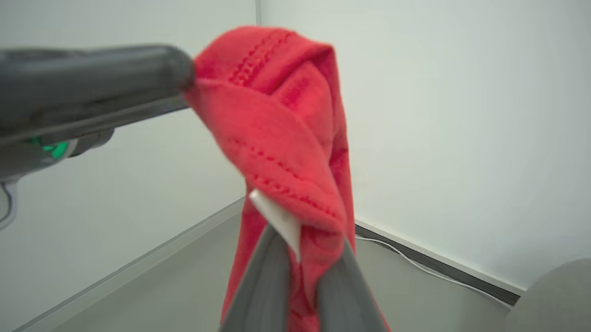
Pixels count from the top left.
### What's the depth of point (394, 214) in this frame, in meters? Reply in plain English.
The distance between the lens and point (394, 214) is 0.735 m.

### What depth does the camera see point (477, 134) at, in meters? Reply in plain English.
The range from the camera to point (477, 134) is 0.510 m.

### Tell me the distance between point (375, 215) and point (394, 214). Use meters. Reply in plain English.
The direct distance between point (375, 215) and point (394, 214) works out to 0.069 m.

